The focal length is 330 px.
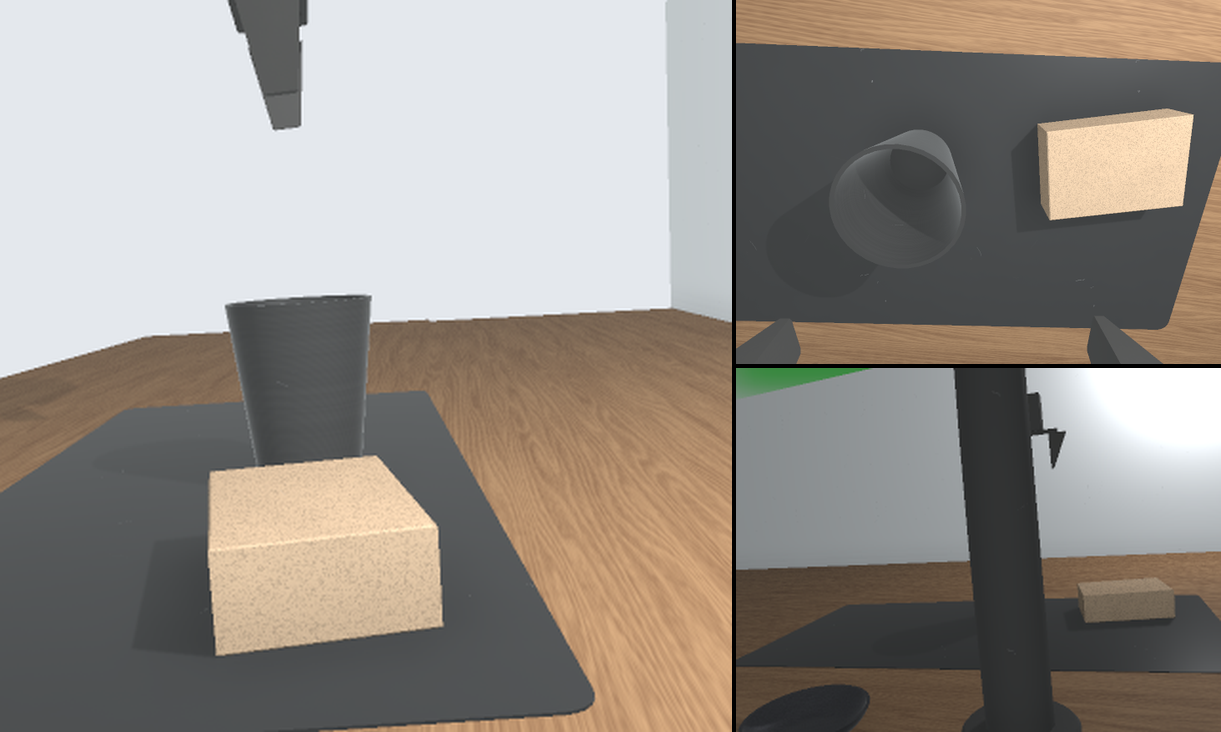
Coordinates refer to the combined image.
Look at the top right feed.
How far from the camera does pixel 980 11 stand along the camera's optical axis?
0.28 meters

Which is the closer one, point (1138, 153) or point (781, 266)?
point (1138, 153)

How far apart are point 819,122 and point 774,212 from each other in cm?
10.9

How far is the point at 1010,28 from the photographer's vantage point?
0.28 metres

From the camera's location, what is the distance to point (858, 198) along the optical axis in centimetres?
24.5

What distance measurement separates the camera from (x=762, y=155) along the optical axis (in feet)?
1.02

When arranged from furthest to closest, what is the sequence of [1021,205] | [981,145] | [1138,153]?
1. [1021,205]
2. [981,145]
3. [1138,153]

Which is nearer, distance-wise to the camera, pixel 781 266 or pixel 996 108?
pixel 996 108

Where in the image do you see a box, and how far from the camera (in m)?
[1113, 162], 0.285 m

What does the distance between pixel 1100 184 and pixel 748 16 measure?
1.079 ft

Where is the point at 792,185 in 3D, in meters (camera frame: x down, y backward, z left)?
(0.004, -0.321, 0.184)

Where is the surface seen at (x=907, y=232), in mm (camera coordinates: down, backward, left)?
(40, -260, 56)

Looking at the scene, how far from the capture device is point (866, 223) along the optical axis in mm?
244

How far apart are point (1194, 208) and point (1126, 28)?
194 millimetres

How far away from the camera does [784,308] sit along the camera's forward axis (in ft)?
1.22

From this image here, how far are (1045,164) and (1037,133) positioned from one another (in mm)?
36

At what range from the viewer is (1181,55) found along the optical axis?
29.5 cm

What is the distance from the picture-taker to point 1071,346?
0.41m
